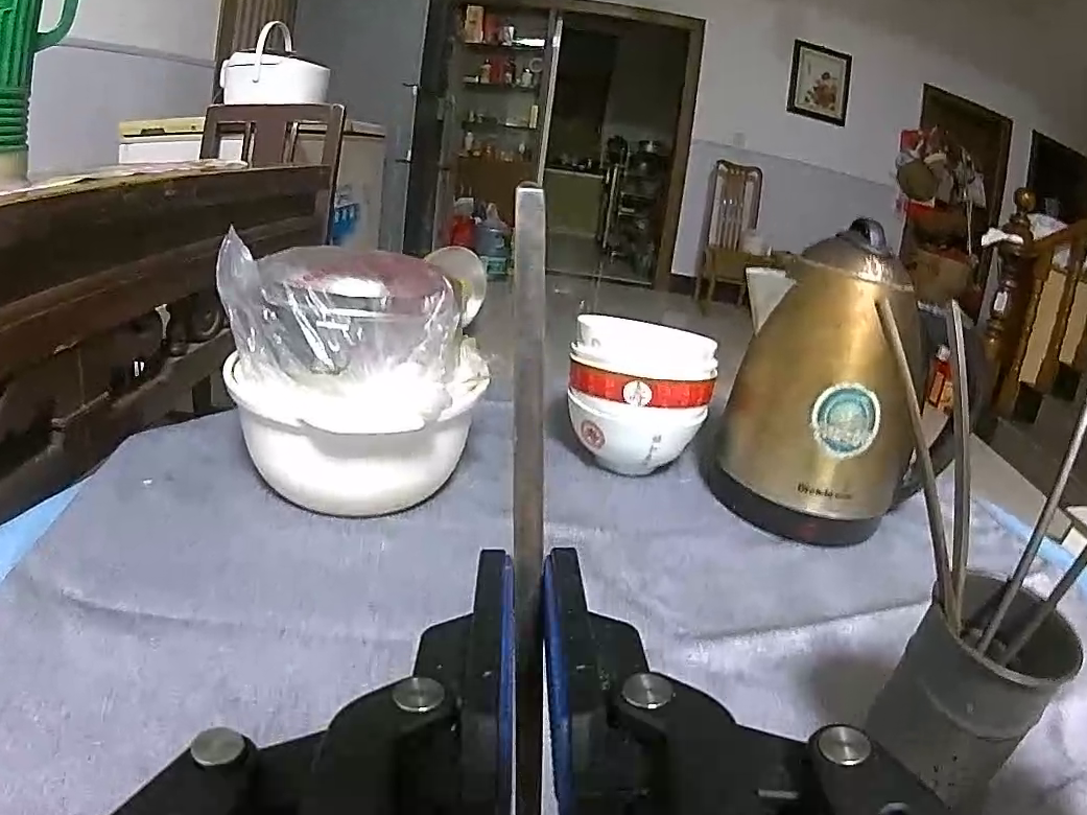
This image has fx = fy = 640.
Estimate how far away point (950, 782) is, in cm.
18.8
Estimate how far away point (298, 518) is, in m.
0.393
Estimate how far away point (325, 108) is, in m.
1.378
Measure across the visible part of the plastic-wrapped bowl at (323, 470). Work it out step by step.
Physical span ≈ 14.6 cm
Opposite edges: (242, 430), (464, 448)
Span in pixels = sqrt((464 - 242)^2 + (448 - 430)^2) = 223 px
